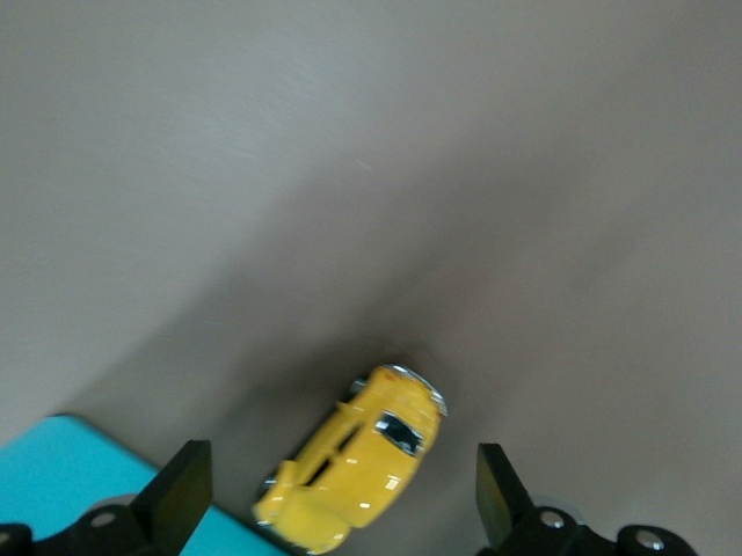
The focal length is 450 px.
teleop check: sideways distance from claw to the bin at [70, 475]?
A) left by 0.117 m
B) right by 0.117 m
A
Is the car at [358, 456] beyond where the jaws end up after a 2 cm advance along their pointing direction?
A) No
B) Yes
B
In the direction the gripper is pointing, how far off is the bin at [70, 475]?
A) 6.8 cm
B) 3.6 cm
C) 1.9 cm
C
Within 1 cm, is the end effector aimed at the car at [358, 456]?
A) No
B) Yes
A
